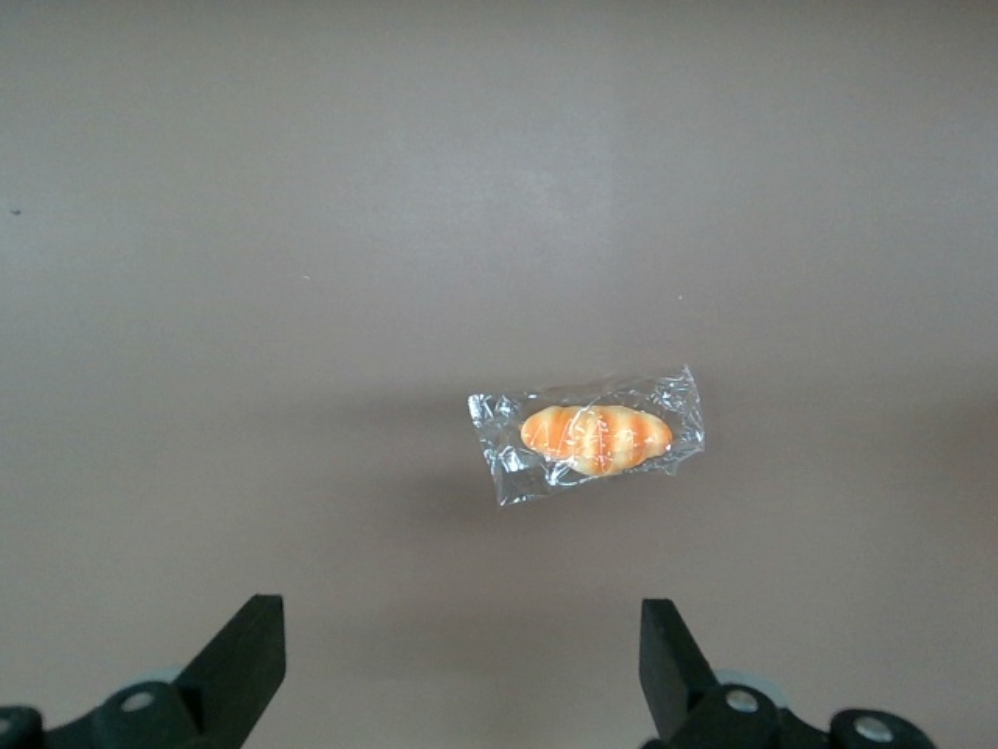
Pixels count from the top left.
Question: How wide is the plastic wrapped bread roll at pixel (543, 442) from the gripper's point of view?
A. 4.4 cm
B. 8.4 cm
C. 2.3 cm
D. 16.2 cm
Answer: B

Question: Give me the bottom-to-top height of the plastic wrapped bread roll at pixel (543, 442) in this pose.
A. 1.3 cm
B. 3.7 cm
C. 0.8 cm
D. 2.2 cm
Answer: B

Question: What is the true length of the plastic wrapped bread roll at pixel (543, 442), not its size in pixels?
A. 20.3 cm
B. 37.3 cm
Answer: A

